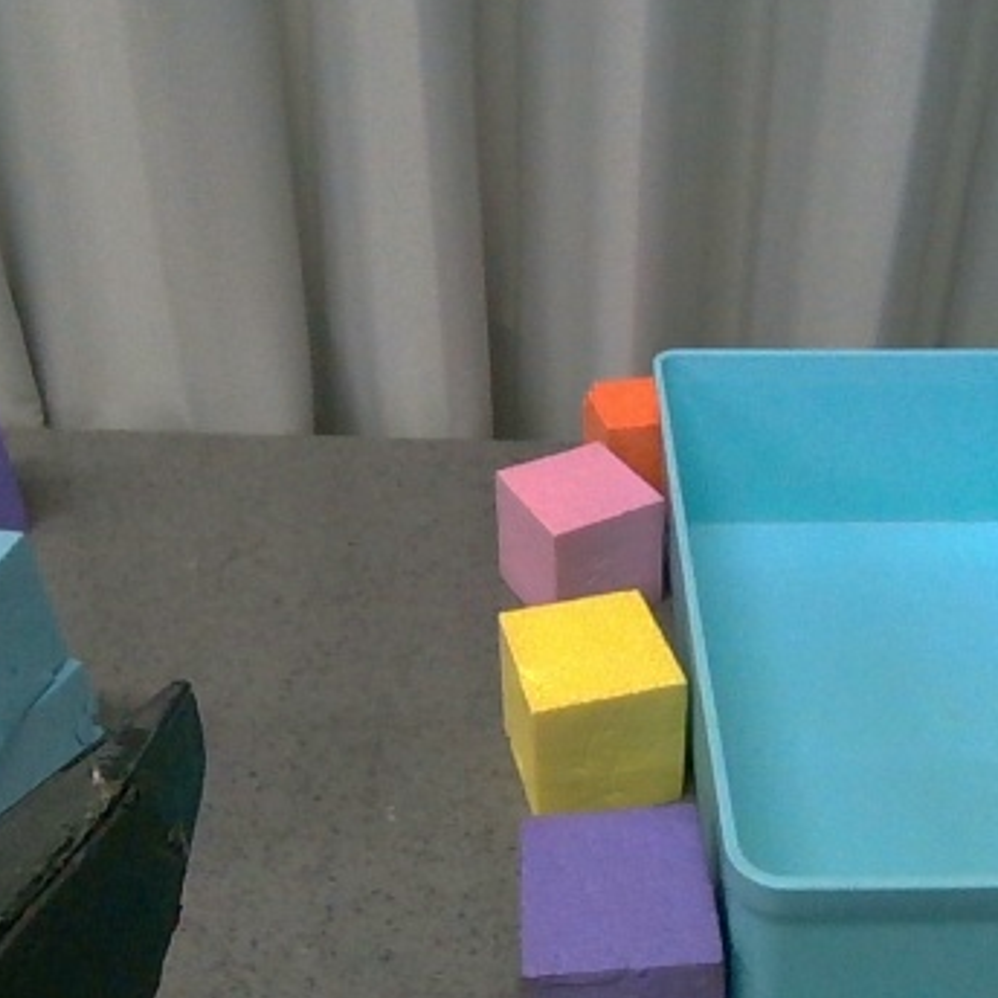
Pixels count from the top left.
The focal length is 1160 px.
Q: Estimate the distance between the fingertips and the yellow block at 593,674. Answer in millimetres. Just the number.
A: 334
